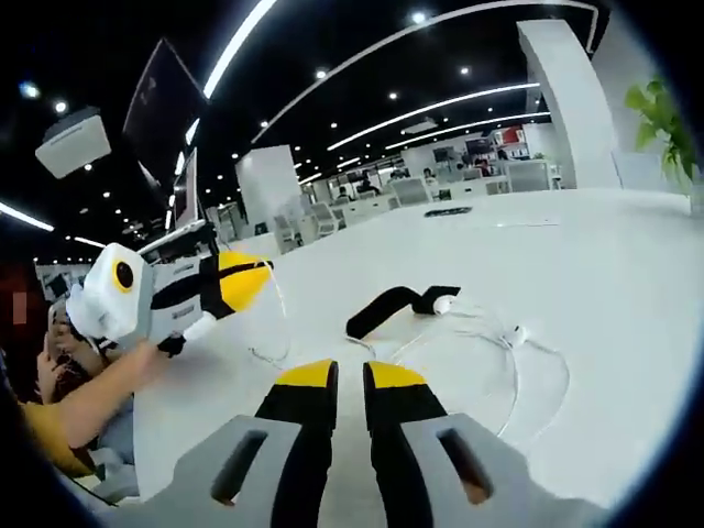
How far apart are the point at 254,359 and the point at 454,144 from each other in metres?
6.021

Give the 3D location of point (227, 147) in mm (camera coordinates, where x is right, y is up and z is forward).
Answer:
(-2535, 2361, 3887)

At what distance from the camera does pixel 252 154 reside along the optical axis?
431.2 centimetres

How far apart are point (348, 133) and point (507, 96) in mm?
3862

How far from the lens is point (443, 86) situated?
3.255 metres

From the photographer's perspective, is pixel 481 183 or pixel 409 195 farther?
pixel 409 195

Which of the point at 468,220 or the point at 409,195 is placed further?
the point at 409,195

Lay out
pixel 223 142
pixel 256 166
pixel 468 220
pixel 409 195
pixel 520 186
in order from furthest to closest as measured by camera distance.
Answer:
pixel 256 166, pixel 223 142, pixel 409 195, pixel 520 186, pixel 468 220

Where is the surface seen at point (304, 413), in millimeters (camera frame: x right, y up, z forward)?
(-15, -50, 64)

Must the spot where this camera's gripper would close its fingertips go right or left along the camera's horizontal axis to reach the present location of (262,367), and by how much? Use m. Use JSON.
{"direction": "left", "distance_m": 0.088}

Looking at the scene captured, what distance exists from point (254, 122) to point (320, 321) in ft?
14.641

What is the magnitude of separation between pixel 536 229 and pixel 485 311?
0.275 metres

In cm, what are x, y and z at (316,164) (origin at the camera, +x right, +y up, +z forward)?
(-83.0, 238.9, 527.9)

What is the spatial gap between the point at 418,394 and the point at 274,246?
2205mm

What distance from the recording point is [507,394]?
0.294 ft

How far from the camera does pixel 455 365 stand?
127 millimetres

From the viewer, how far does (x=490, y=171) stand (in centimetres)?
351.4

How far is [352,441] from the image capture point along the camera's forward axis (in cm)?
9.5

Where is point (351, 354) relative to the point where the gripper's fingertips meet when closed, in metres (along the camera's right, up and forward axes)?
(-0.010, -0.016, 0.044)

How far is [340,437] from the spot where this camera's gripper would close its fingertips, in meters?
0.051

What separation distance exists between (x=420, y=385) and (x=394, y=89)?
4673 mm

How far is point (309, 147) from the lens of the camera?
5183 mm

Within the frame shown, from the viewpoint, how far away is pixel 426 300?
19.2cm

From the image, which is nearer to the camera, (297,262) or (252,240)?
(297,262)

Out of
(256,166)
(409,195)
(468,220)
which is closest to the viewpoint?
(468,220)

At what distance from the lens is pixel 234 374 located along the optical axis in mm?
173

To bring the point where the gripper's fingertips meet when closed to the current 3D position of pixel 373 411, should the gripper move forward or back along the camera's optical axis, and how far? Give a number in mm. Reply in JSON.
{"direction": "back", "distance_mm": 59}
